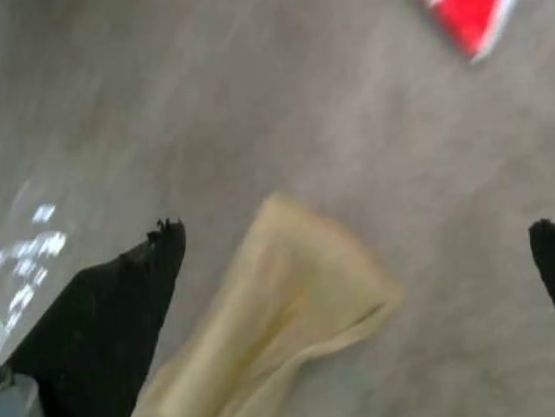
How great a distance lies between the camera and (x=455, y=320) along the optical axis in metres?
0.23

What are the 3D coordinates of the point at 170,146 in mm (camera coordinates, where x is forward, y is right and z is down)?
(281, -67, -29)

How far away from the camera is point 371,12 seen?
0.939ft

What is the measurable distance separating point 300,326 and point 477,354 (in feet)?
0.34

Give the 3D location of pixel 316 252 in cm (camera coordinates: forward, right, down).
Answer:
(21.0, 2.0, 1.7)

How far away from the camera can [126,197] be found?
10.88 inches

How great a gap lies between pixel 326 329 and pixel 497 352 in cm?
10.2

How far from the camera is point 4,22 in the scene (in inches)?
12.54

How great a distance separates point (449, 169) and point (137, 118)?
20.3 cm

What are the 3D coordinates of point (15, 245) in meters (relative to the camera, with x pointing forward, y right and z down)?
(0.278, -0.162, 0.018)

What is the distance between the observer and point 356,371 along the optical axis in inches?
9.18

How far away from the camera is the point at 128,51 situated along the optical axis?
0.30 m

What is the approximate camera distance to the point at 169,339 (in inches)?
9.87

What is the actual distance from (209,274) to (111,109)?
0.11 metres

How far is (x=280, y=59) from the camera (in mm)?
286

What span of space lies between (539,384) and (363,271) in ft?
0.37

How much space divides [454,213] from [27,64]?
11.57 inches

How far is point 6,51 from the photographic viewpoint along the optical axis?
0.31 metres

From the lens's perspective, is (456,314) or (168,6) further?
(168,6)

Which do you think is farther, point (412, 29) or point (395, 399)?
point (412, 29)

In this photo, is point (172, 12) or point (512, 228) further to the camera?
point (172, 12)
